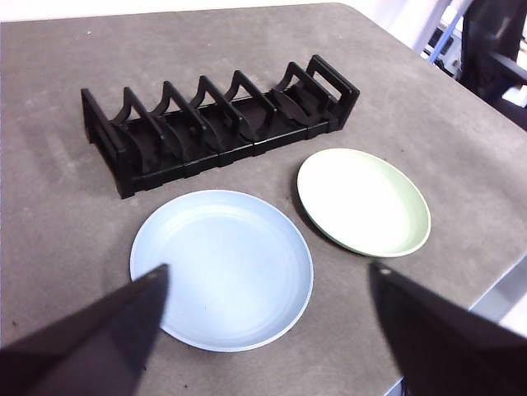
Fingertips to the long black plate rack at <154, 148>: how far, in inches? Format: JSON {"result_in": 15.8}
